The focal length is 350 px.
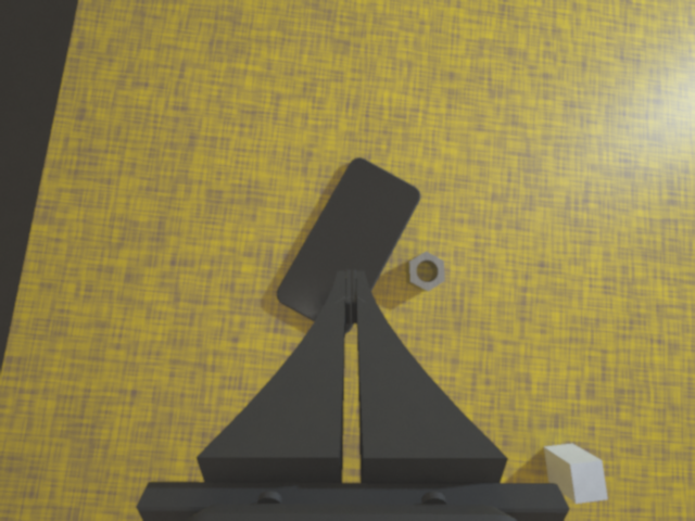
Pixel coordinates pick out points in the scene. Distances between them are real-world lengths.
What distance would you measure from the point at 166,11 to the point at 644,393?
604 millimetres

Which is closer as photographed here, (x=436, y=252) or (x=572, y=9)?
(x=436, y=252)

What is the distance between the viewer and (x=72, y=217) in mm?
323

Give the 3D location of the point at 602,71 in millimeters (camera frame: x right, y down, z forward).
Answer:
(274, -204, 377)

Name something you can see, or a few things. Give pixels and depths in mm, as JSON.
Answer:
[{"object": "block", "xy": [576, 472], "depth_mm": 291}, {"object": "nut", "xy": [436, 271], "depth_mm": 329}, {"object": "phone", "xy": [350, 236], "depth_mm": 329}]

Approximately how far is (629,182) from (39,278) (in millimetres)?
580

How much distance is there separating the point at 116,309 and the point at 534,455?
40.6 centimetres

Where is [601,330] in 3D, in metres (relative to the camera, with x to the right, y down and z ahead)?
(0.249, 0.069, 0.343)

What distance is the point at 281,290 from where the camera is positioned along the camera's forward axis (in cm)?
31.9

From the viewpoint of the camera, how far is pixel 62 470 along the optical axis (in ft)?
0.98

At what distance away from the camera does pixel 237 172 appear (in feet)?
1.11

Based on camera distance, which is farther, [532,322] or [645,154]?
[645,154]

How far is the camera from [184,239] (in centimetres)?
32.7

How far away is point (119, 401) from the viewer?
12.09 inches

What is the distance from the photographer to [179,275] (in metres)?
0.32

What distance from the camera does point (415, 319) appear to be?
13.09 inches

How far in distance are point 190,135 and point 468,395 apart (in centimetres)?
36.3

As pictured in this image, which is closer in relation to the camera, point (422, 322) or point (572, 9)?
point (422, 322)
